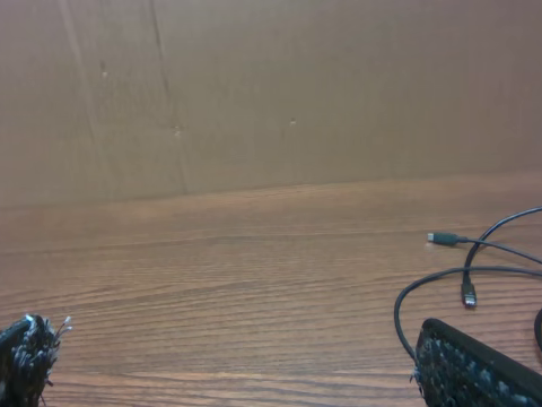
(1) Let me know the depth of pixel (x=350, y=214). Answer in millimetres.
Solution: 530 mm or so.
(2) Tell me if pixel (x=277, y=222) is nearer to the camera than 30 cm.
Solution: No
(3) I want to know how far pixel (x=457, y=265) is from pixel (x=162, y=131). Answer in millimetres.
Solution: Around 467 mm.
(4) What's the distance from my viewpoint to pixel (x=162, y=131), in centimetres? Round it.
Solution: Maybe 60 cm.
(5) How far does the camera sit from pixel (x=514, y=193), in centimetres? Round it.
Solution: Approximately 54 cm.
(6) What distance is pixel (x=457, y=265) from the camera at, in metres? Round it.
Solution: It's about 0.41 m away.
